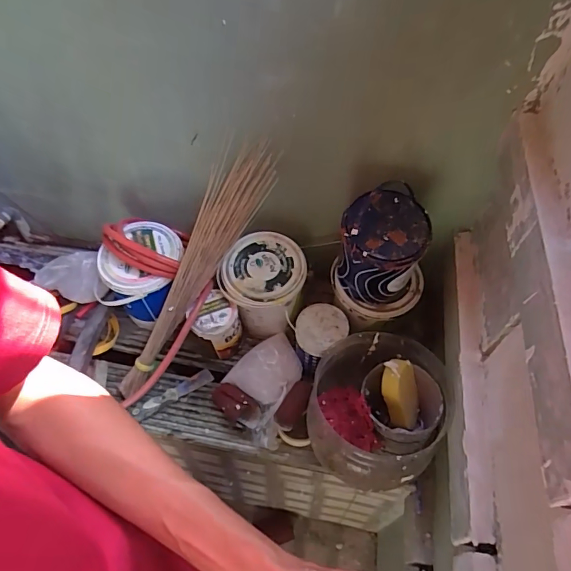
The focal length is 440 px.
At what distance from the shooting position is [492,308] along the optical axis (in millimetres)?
725

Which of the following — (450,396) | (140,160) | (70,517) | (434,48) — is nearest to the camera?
(70,517)

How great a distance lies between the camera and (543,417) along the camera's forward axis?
1.486 ft

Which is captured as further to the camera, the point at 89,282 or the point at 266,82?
the point at 89,282

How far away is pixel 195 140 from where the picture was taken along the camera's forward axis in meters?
0.856

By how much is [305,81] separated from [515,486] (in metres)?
0.716

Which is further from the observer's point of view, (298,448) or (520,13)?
(298,448)

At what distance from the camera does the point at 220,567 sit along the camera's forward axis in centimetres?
31.8

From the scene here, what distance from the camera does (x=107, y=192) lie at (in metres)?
1.010

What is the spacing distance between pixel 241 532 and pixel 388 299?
2.054ft

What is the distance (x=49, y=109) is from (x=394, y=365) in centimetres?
81.4

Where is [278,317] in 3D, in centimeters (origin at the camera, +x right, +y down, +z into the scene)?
(-1.5, 6.9, 93.8)

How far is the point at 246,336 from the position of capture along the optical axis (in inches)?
39.32

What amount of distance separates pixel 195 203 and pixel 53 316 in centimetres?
68.7

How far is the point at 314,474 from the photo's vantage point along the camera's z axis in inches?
36.17

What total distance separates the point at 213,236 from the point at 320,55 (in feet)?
1.220

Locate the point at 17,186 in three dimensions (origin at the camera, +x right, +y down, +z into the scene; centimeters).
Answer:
(-62.9, -23.4, 103.4)

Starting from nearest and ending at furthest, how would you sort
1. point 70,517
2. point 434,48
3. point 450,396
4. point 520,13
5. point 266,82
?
point 70,517 < point 520,13 < point 434,48 < point 450,396 < point 266,82

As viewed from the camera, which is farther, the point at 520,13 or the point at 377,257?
the point at 377,257

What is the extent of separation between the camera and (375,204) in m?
0.781

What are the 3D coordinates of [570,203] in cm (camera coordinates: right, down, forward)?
(35.6, -10.2, 55.1)

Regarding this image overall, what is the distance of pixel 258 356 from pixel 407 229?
0.398 metres

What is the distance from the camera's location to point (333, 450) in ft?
2.479
